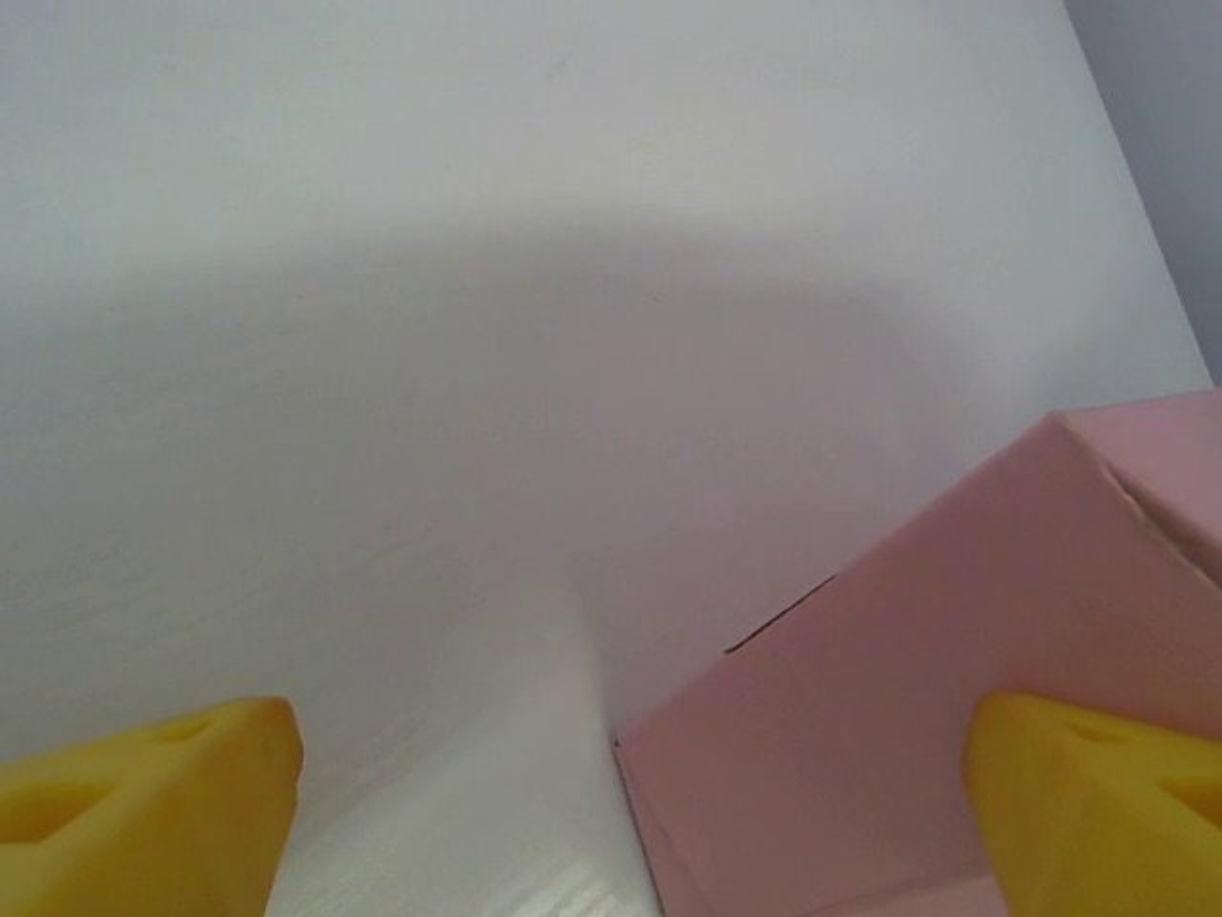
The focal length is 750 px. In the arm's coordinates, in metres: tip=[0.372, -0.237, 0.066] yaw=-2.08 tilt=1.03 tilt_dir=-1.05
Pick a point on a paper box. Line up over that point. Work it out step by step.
Paper box: pixel (795, 791)
Where the gripper would land: (445, 738)
Error right in the picture: about 0.038 m
Error up in the picture: about -0.008 m
Picture right, in the arm's axes = (cos(yaw), sin(yaw)) = (cos(-2.08), sin(-2.08)) = (-0.487, -0.873)
Picture up, in the arm's axes = (-sin(yaw), cos(yaw)) = (0.873, -0.487)
Move = error right * picture right + error up * picture up = 0.038 * (-0.487, -0.873) + (-0.008) * (0.873, -0.487) = (-0.025, -0.029) m
New position = tip + move = (0.372, -0.237) + (-0.025, -0.029) = (0.347, -0.266) m
Length of the move = sqrt((-0.025)^2 + (-0.029)^2) = 0.038 m
Already lined up (within 0.02 m)? 0.038 >= 0.02, so no
